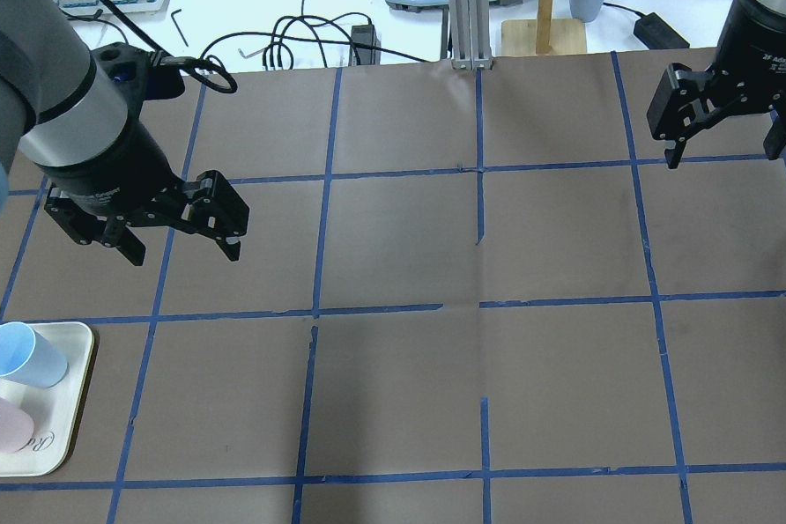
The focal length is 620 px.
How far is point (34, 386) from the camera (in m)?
0.857
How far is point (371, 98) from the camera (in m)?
1.054
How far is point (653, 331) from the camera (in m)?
0.854
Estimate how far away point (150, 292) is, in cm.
92.2
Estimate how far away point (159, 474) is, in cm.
80.7
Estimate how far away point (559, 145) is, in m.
0.993
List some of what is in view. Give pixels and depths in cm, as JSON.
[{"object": "blue cup on desk", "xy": [584, 10], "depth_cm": 117.8}, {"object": "wooden mug tree", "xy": [543, 34], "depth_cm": 114.4}, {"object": "black power adapter", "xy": [651, 30], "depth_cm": 116.3}]
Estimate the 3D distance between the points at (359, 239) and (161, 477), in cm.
42.7
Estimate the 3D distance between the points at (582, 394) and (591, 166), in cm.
37.6
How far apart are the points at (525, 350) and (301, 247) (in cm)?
37.8
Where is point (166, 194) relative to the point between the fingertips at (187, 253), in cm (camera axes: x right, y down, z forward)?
3.0, -3.6, -10.0
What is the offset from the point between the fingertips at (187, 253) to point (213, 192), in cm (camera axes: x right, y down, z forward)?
6.4, -3.9, -9.4
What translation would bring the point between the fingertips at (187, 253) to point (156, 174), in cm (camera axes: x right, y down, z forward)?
3.2, -4.7, -12.1
